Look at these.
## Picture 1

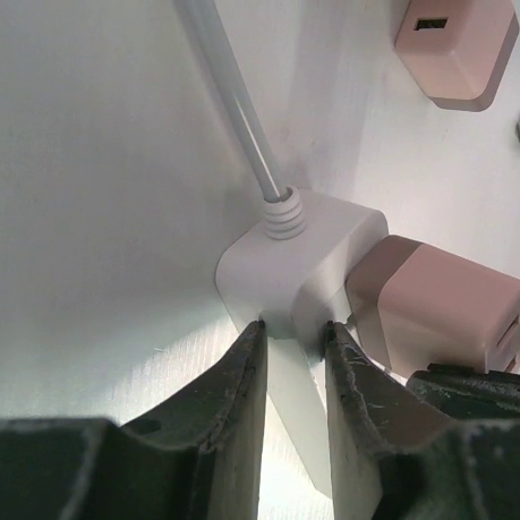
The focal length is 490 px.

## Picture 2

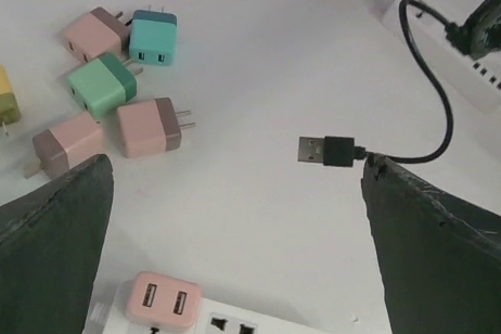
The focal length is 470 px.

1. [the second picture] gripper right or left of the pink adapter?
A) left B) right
B
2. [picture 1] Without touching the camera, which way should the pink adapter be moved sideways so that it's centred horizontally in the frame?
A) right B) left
B
